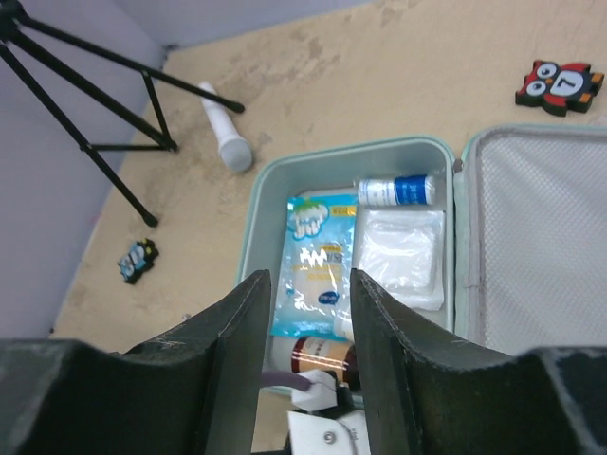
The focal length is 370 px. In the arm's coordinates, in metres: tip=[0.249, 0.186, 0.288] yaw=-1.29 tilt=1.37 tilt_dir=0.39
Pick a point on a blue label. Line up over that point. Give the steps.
Blue label: pixel (410, 189)
Going straight down, the gripper lands at: (444, 361)
Error right in the image ~ 0.002 m
Error up in the image ~ 0.169 m
Image right, in the arm's axes = (cos(yaw), sin(yaw)) = (cos(-1.29), sin(-1.29)) = (0.277, -0.961)
Image up, in the arm's axes = (-sin(yaw), cos(yaw)) = (0.961, 0.277)
Move = error right * image right + error up * image up = 0.002 * (0.277, -0.961) + 0.169 * (0.961, 0.277) = (0.163, 0.045) m
Target = tip + move = (0.249, 0.186) + (0.163, 0.045) = (0.412, 0.231) m
Length of the move = sqrt(0.163**2 + 0.045**2) = 0.169 m
Already lined up (within 0.02 m)? 0.169 >= 0.02, so no
